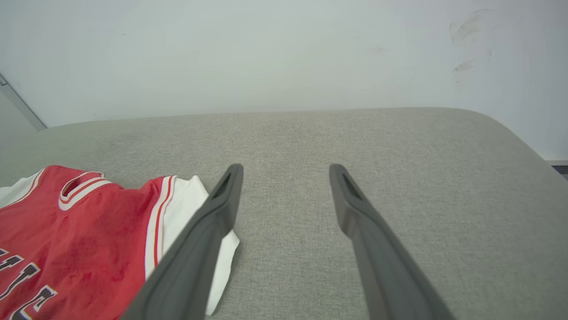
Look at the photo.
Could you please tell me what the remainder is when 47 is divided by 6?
The remainder is 5, since 6 times 7 is 42.
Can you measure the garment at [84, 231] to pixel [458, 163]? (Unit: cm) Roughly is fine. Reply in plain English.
Roughly 44 centimeters in a straight line.
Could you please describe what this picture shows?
Two dark gripper fingers reach over a plain grey surface with a piece of clothing lying at the left, in front of a pale wall.
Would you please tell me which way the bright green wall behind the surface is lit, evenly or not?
The wall behind the surface is actually a pale whitish colour, not bright green.
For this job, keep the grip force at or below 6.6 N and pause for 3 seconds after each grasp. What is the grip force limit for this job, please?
6.6 N at most
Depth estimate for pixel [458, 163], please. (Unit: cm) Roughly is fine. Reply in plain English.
Somewhere near 29 centimeters.
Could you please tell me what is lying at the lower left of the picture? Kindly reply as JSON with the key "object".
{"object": "red and white garment"}
